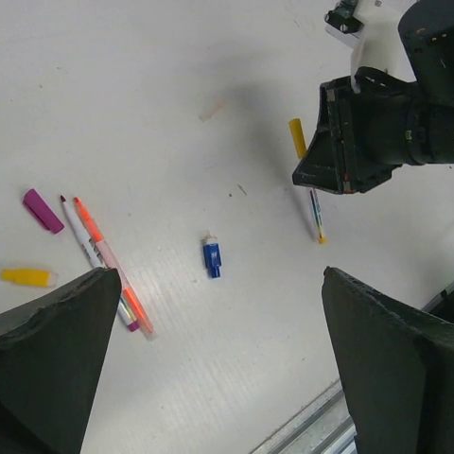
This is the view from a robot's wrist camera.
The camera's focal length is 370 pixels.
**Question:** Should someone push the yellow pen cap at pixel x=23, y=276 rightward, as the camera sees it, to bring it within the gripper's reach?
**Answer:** yes

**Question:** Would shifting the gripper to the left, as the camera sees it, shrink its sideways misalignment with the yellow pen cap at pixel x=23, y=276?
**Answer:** yes

